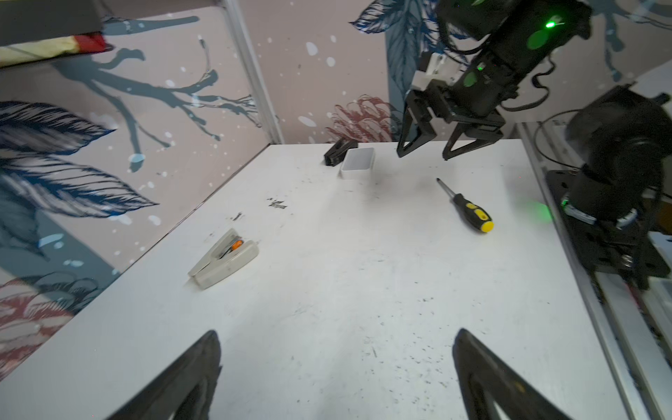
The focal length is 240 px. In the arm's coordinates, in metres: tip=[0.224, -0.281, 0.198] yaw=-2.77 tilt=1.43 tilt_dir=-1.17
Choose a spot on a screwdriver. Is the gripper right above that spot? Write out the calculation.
Screwdriver: pixel (479, 219)
Where the gripper would land: below the image
Gap right in the image ~ 0.182 m
Gap up in the image ~ 0.223 m
Image right, in the arm's axes = (cos(yaw), sin(yaw)) = (cos(-2.77), sin(-2.77)) = (-0.932, -0.363)
Image up, in the arm's axes = (-sin(yaw), cos(yaw)) = (0.363, -0.932)
Move = gap right * image right + gap up * image up = 0.182 * (-0.932, -0.363) + 0.223 * (0.363, -0.932) = (-0.089, -0.274) m
New position = tip + move = (0.224, -0.281) + (-0.089, -0.274) = (0.135, -0.555) m
Distance to move = sqrt((-0.089)**2 + (-0.274)**2) = 0.288 m
Lined up (within 0.02 m)? 0.288 >= 0.02, so no
